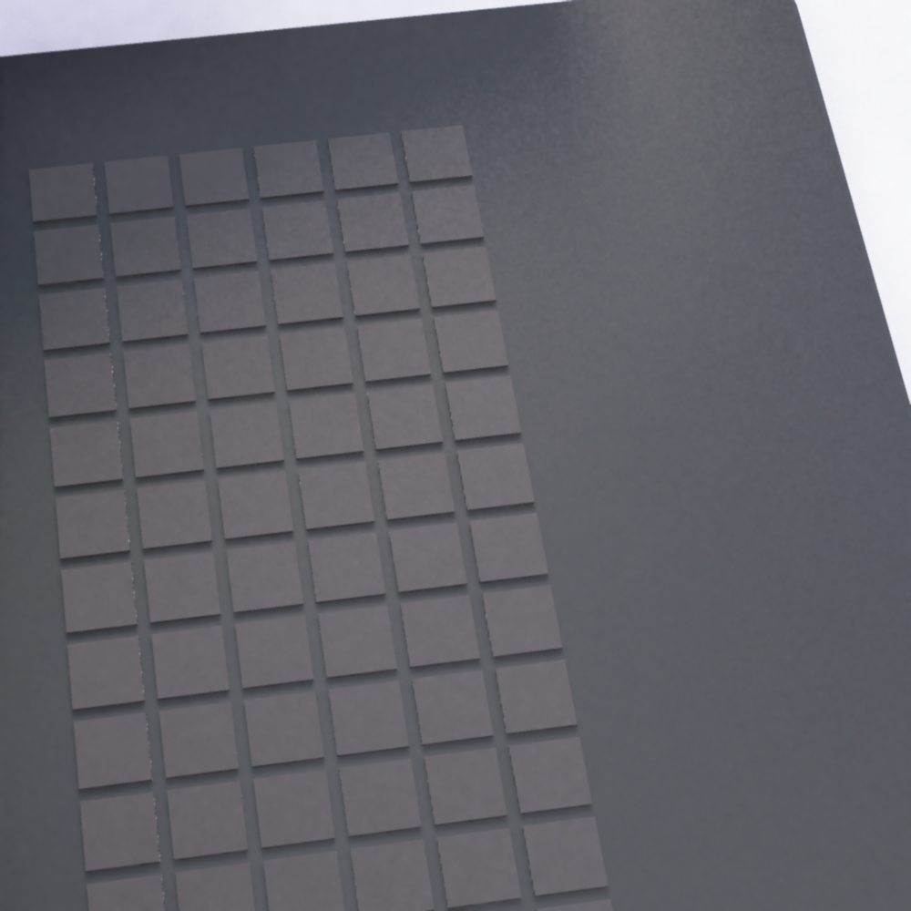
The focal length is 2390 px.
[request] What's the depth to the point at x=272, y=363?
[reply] around 22.8 inches
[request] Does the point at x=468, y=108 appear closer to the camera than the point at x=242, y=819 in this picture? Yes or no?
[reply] no
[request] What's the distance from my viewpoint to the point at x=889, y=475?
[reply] around 22.4 inches
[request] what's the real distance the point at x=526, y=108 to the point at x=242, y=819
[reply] around 8.1 inches
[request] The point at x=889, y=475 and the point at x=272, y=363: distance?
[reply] around 5.9 inches
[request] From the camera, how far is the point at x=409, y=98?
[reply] around 24.4 inches
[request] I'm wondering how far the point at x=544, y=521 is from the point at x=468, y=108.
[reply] around 4.8 inches
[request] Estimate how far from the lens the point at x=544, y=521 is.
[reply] around 22.1 inches
